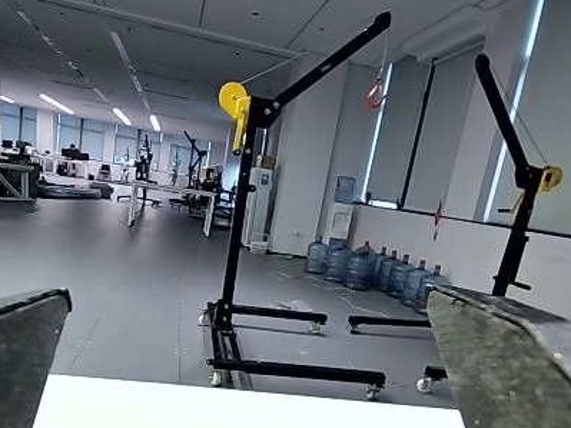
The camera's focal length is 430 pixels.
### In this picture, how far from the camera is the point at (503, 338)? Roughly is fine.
Maybe 7 centimeters.

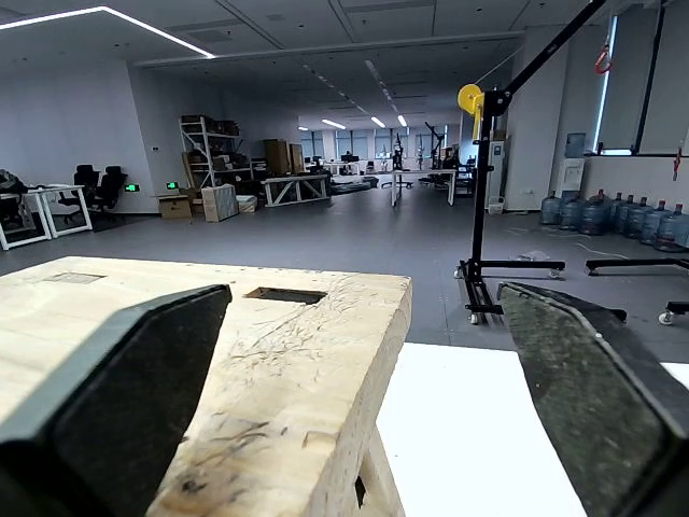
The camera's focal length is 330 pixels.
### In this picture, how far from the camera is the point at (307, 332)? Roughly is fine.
Maybe 14 centimeters.

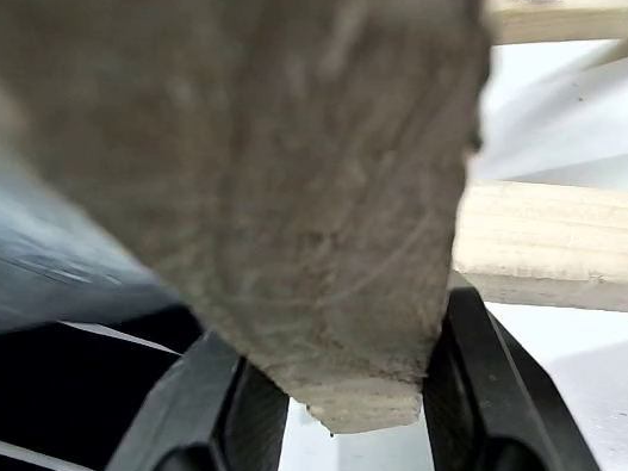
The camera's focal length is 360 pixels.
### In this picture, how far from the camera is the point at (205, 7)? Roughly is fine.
Maybe 4 centimeters.

